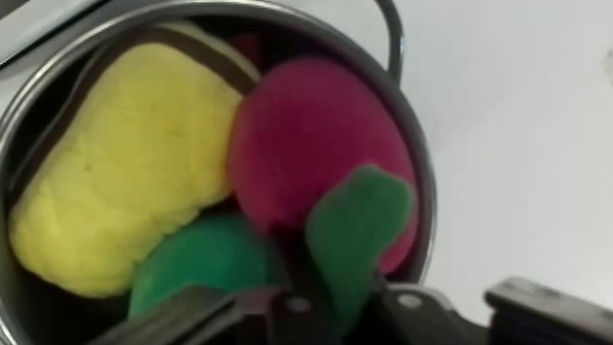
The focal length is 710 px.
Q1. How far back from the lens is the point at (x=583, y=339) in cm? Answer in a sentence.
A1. Seen from the camera, the point at (x=583, y=339) lies at a depth of 12cm.

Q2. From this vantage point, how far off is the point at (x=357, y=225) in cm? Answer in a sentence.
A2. The point at (x=357, y=225) is at a depth of 15cm.

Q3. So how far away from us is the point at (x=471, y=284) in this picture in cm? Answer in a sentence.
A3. The camera sees the point at (x=471, y=284) at a depth of 27cm.

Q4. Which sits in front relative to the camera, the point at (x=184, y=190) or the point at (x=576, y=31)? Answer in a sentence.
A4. Of the point at (x=184, y=190) and the point at (x=576, y=31), the lower depth value goes to the point at (x=184, y=190).

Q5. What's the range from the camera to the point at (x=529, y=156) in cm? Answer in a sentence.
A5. The point at (x=529, y=156) sits 26cm from the camera.

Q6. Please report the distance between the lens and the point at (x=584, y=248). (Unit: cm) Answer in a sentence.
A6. From the lens, the point at (x=584, y=248) is about 27cm away.

